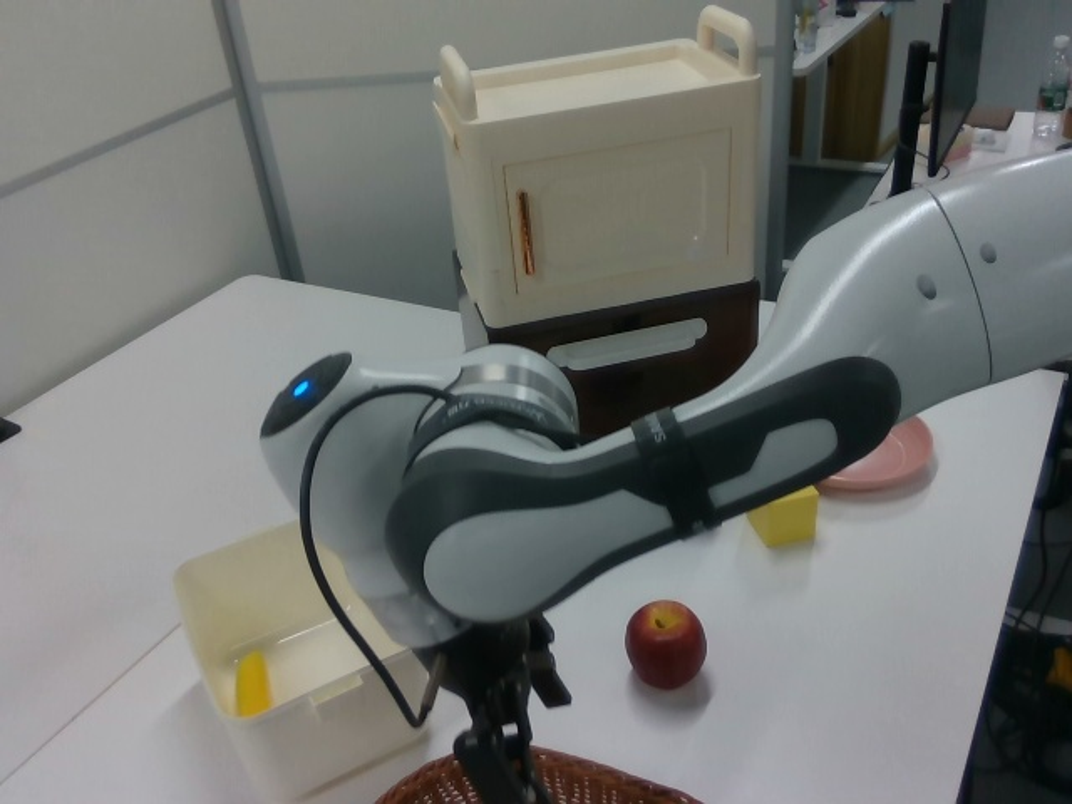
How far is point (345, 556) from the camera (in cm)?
60.3
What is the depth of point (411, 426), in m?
0.57
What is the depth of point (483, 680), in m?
0.65
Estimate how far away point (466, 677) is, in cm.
65.0
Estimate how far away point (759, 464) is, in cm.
48.1
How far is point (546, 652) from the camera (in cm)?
75.5
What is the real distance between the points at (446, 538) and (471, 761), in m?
0.24
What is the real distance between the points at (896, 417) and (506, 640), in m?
0.29
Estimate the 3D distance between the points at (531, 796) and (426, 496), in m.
0.30
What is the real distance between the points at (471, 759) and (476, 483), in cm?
25.3
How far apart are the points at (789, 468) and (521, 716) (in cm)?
29.3
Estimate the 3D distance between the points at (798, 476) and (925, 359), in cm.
8.3
